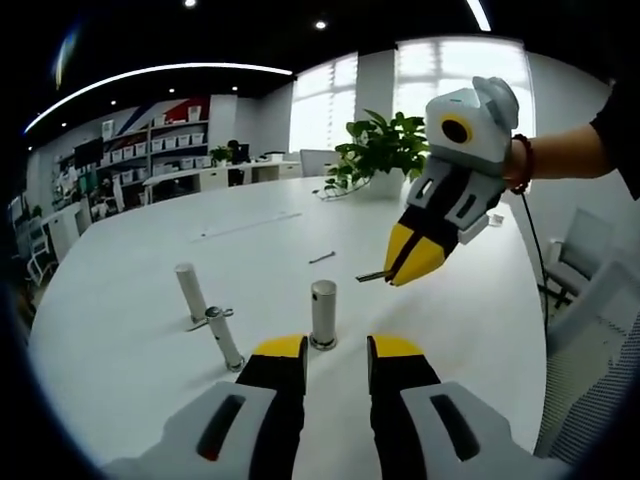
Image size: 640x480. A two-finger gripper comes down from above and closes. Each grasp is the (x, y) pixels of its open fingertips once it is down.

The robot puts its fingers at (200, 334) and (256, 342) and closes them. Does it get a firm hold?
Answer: Yes

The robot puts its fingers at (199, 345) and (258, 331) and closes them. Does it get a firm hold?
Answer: Yes

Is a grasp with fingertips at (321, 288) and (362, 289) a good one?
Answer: No

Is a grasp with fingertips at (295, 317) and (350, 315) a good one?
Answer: Yes

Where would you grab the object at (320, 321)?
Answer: [[298, 314], [347, 316]]

